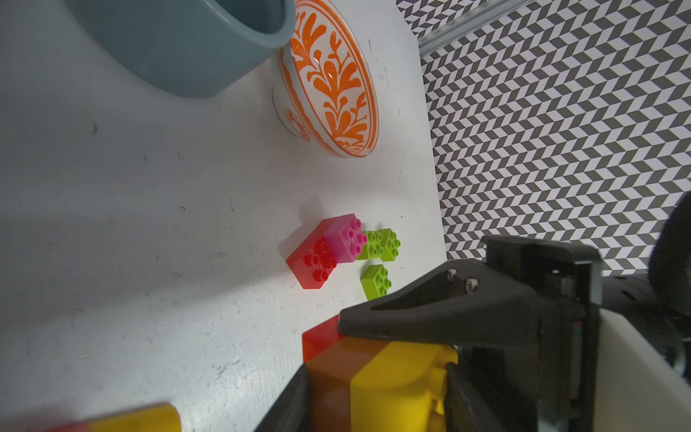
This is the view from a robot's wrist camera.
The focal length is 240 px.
Given the bricks at (314,261) and the bowl at (337,85), the object closer to the gripper's fingertips is the bricks.
Pushing the cup at (179,45) to the bricks at (314,261) moves it, in depth from the camera, farther
The gripper lines up with the cup at (179,45) by moving to the left.
the on-screen vertical direction for getting the bricks at (314,261) to the cup at (179,45) is up
